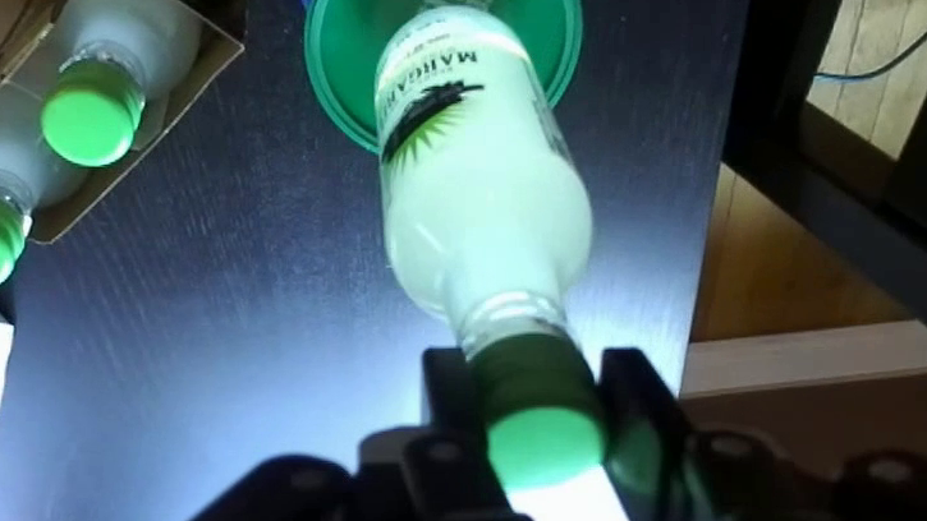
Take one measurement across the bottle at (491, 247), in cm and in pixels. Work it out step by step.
Physical size ~ 4.5 cm
Edges: (387, 256), (590, 240)
Size in pixels = sqrt((590 - 387)**2 + (256 - 240)**2) = 204 px
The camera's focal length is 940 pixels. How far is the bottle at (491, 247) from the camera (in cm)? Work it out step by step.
Depth = focal length * physical size / size in pixels = 940 * 4.5 / 204 = 20.7 cm
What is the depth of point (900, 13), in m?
1.228
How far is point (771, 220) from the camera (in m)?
1.424
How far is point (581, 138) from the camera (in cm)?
46.5
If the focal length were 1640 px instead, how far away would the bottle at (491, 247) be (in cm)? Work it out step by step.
Depth = focal length * physical size / size in pixels = 1640 * 4.5 / 204 = 36.2 cm
